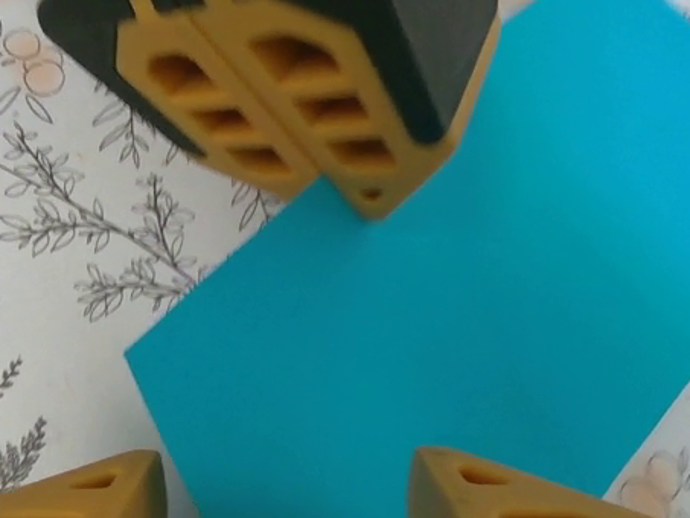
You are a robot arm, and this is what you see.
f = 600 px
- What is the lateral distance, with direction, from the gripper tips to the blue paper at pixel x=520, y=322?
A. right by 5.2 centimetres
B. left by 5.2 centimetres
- A
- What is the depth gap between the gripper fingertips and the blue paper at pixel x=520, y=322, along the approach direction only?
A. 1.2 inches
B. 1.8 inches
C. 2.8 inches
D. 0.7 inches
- B
